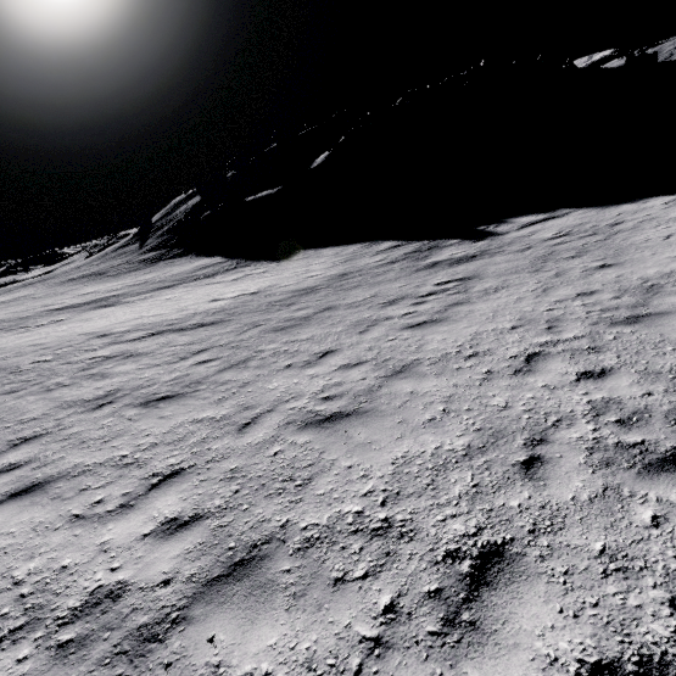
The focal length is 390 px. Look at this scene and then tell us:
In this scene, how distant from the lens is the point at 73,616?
3.65 metres

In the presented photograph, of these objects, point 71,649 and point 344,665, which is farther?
point 71,649

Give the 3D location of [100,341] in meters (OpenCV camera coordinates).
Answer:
(-8.60, 0.10, 14.52)

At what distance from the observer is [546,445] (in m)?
4.39

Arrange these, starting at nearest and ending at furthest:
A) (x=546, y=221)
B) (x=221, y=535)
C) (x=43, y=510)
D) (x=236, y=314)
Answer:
(x=221, y=535), (x=43, y=510), (x=236, y=314), (x=546, y=221)

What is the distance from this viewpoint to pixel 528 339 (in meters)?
7.19

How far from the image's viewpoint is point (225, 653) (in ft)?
9.97

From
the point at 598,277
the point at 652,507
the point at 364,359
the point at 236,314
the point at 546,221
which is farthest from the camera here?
the point at 546,221

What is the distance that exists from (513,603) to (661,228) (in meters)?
14.3

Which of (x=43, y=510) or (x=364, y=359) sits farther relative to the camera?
(x=364, y=359)

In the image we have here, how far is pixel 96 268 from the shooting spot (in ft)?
162

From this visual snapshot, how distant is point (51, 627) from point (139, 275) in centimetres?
3715

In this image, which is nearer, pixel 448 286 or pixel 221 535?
pixel 221 535

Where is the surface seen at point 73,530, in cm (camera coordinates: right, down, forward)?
(-310, 226, 479)

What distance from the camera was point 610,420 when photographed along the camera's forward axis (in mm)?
4541

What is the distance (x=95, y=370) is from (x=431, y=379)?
9.44m

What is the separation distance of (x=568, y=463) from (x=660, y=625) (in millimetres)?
1651

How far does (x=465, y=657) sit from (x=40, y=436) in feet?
26.7

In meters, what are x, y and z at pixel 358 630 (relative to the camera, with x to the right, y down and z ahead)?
(0.16, 2.17, 2.97)

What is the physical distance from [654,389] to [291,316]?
375 inches

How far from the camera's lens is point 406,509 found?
156 inches

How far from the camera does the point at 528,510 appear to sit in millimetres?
3616

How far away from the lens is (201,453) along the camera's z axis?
229 inches
